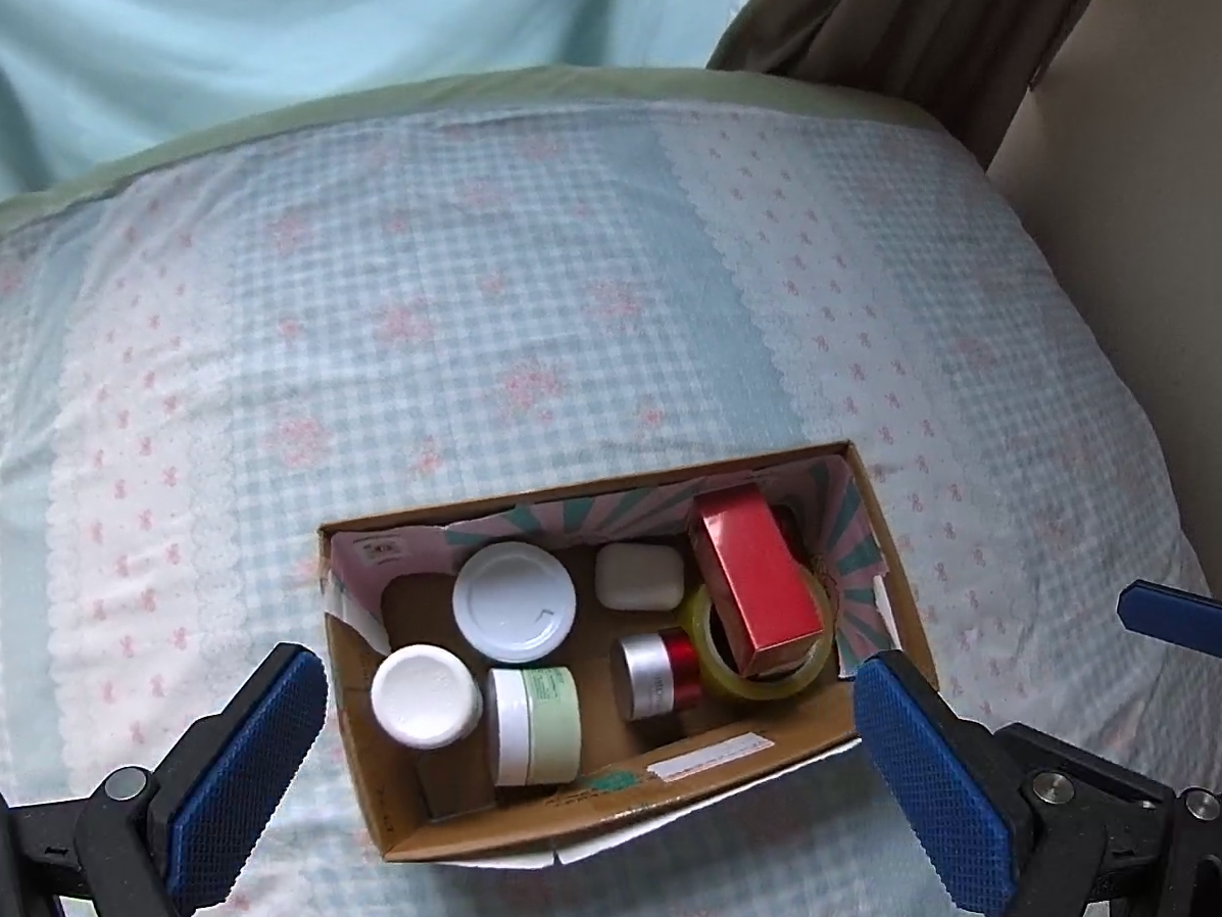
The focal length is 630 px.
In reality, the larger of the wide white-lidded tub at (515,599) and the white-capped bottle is the wide white-lidded tub.
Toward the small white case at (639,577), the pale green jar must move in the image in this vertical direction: up.
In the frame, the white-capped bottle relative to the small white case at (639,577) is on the left.
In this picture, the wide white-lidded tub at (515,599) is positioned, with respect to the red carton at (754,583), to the left.
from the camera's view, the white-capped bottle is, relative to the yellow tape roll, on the left.
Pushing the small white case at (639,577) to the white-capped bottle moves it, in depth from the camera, closer
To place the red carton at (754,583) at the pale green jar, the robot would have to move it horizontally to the left in the image.
